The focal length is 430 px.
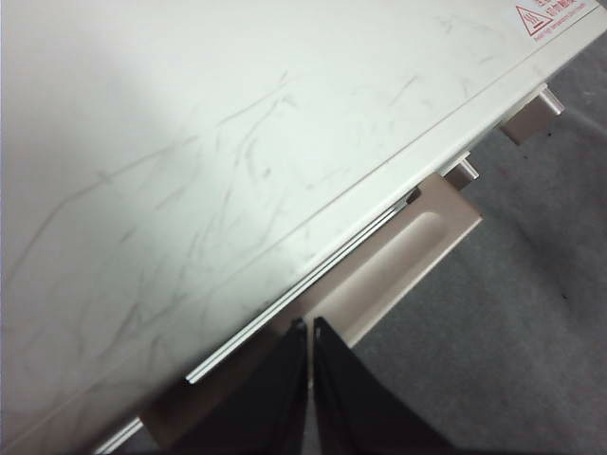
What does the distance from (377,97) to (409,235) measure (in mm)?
53

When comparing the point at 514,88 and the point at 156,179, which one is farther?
the point at 514,88

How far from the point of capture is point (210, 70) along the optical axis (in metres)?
0.146

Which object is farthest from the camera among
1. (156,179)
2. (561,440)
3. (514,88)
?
(561,440)

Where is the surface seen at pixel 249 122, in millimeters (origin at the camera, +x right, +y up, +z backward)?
(-20, 35, -142)

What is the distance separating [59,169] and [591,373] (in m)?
0.436

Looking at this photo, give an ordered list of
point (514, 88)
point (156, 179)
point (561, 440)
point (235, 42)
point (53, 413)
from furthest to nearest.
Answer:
point (561, 440) → point (514, 88) → point (235, 42) → point (156, 179) → point (53, 413)

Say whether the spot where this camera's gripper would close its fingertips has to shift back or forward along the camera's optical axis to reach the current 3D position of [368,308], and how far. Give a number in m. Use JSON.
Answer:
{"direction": "forward", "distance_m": 0.019}

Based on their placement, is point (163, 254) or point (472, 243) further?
point (472, 243)

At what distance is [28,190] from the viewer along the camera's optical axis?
0.383 feet

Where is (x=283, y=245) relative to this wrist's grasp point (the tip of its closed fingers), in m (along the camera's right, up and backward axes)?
(-0.009, 0.024, -0.006)

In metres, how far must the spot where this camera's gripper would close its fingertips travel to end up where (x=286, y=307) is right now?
0.015

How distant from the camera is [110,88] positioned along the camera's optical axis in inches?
5.27

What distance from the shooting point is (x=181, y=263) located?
0.393 ft

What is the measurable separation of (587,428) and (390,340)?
7.33 inches

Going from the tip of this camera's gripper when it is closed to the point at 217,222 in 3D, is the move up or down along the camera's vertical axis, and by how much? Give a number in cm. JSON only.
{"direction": "up", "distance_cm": 3.1}

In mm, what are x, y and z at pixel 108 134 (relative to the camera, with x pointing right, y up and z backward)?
(-60, 28, -128)

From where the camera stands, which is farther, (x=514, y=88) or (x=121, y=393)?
(x=514, y=88)

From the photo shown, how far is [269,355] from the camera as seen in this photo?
97mm

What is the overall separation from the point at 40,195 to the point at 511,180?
432mm

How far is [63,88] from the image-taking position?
130 mm

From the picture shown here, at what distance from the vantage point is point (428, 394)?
0.336 m

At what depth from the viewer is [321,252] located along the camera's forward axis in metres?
0.132

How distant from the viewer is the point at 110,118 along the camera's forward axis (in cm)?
13.0

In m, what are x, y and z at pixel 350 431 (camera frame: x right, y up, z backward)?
(0.006, -0.033, -0.070)

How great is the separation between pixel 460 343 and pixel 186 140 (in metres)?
0.305
